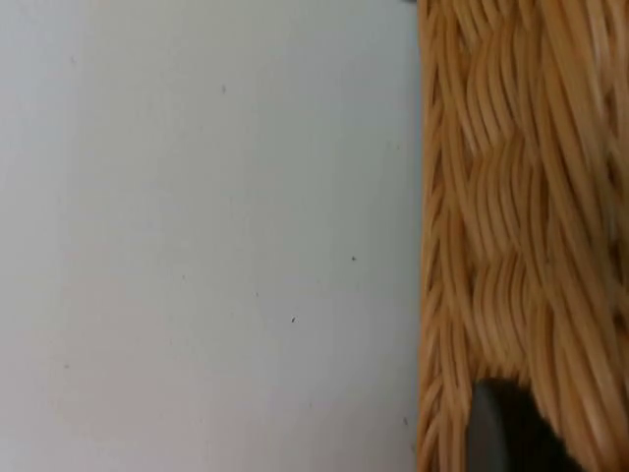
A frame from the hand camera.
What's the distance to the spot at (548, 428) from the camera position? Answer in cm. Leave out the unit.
9.2
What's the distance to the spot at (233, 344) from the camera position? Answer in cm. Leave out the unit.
20.4
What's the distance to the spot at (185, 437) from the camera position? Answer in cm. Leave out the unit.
18.9
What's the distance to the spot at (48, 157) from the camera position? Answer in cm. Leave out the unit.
17.5
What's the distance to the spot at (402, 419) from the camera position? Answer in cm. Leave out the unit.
24.1
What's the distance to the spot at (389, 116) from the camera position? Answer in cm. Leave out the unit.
25.9
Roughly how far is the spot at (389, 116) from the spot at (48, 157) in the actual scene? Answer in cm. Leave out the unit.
14.1
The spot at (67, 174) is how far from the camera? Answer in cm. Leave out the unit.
17.8
